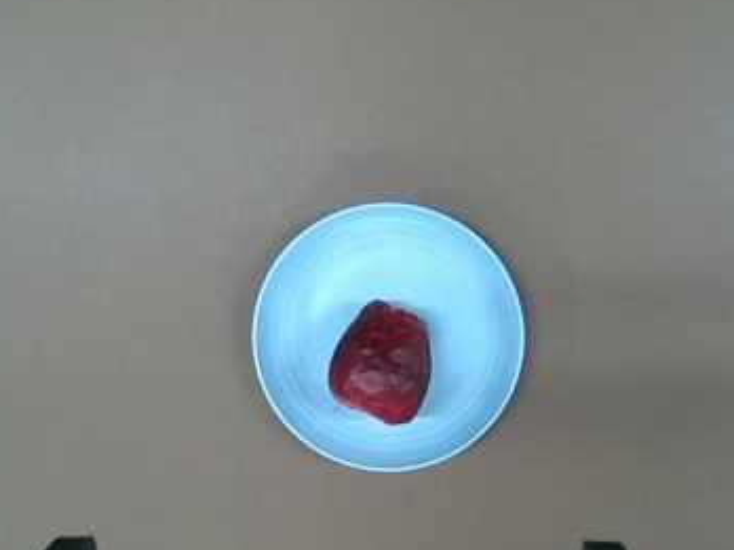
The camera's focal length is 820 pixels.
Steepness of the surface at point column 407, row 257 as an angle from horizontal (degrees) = 4
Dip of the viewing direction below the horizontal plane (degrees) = 85
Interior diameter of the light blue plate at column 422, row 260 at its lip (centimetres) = 18.1
